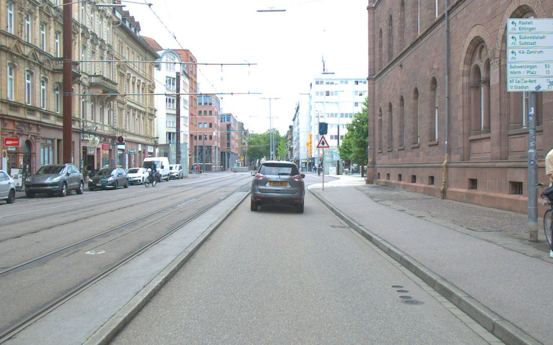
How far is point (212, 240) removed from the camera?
10539 mm

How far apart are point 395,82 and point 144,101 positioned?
43.8 m

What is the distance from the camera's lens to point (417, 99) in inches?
1111

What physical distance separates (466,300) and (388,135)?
95.3ft

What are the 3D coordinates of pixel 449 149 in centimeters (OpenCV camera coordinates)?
(696, -89, 2211)

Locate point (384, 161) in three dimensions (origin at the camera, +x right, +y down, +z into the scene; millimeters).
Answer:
(6992, -676, 35688)

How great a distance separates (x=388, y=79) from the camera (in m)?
34.3

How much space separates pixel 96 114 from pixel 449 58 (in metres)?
37.0

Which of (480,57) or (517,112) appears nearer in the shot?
(517,112)

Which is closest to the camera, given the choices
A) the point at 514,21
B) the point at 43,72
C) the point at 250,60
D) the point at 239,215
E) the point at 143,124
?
the point at 514,21

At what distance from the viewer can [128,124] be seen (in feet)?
205

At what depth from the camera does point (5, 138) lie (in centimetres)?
3298

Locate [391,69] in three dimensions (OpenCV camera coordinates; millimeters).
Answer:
(7027, -5971, 33428)

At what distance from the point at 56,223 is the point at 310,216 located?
6.96 m

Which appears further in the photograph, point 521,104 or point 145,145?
point 145,145

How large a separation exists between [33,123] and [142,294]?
3470 centimetres

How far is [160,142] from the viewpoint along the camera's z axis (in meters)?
78.2

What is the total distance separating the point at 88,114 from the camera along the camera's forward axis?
1910 inches

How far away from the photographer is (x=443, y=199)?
66.7 feet

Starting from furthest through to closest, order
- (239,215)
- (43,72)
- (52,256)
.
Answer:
(43,72)
(239,215)
(52,256)

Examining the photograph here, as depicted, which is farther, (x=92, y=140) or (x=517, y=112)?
(x=92, y=140)

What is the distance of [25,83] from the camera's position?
35.9 metres

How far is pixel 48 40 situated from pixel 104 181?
11162 millimetres
